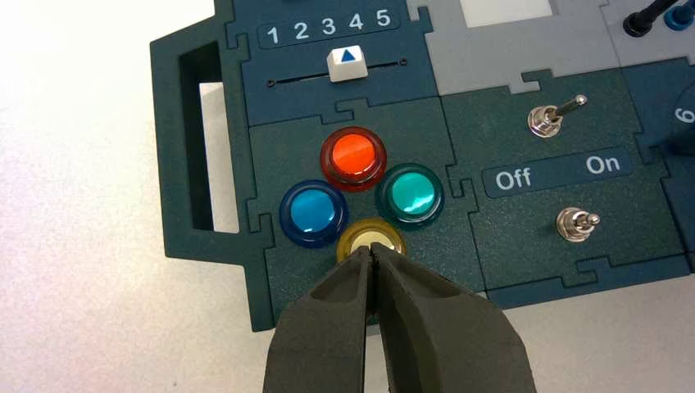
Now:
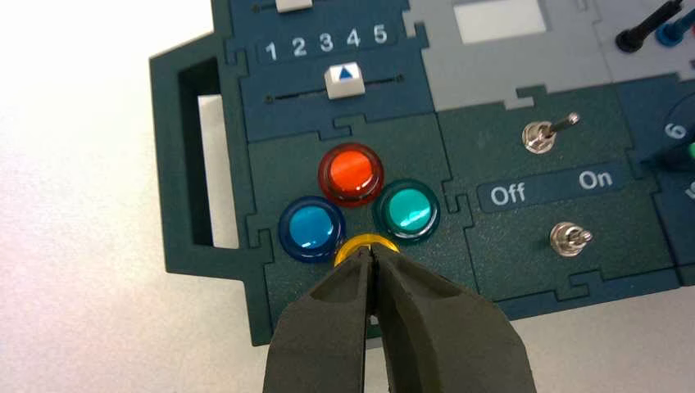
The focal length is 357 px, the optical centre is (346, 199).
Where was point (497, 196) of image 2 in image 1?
[502, 180]
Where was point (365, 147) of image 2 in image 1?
[368, 131]
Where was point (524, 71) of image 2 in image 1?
[529, 55]
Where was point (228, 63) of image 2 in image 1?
[229, 47]
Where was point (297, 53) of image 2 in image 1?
[299, 37]
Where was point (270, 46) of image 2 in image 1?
[272, 30]
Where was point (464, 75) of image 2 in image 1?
[468, 59]
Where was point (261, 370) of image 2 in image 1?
[262, 363]
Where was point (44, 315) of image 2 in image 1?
[44, 305]
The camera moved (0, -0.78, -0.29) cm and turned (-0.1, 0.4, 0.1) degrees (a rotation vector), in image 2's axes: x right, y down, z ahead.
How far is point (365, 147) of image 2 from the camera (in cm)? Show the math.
Same point in image 1: (368, 131)
Lens distortion: small
Without the rotation = (368, 131) rotated by (0.1, -0.4, -0.1) degrees = (365, 130)
Disparity in y = 130 - 147 = -17 px
Pixels from centre = 130 - 199 = -69 px
Depth = (focal length * move down - pixels from centre * move ahead) / disparity = (357 * (-0.78) - (-69) * (-0.29)) / (-17) = (-278.46 - 20.01) / (-17) = -298.47 / (-17) = 17.6 cm
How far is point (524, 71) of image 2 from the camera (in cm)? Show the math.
Same point in image 1: (529, 55)
Lens distortion: small
Without the rotation = (529, 55) rotated by (0.1, -0.4, -0.1) degrees = (526, 54)
Disparity in y = 54 - 71 = -17 px
Pixels from centre = 54 - 199 = -145 px
Depth = (focal length * move down - pixels from centre * move ahead) / disparity = (357 * (-0.78) - (-145) * (-0.29)) / (-17) = (-278.46 - 42.05) / (-17) = -320.51 / (-17) = 18.9 cm
